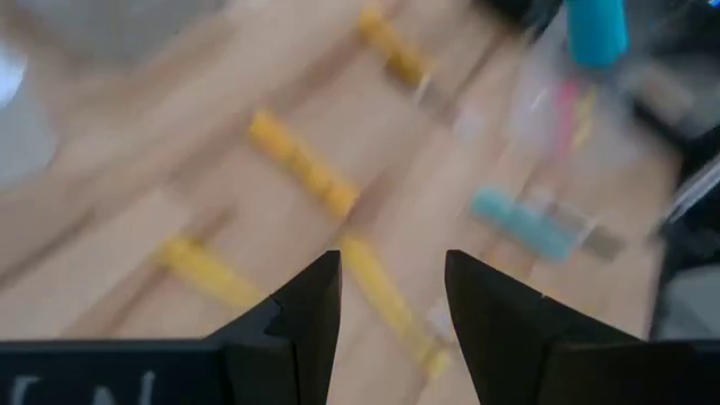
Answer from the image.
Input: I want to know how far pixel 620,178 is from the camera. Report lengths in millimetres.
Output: 512 millimetres, roughly.
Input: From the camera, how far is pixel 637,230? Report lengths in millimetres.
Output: I'd say 476 millimetres.
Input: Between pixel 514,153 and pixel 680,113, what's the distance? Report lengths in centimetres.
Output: Approximately 34.0 centimetres.
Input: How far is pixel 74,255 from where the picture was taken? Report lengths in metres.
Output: Roughly 0.257 metres from the viewpoint.
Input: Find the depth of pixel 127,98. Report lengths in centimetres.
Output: 32.0 centimetres or so.
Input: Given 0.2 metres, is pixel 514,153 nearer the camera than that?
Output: No.
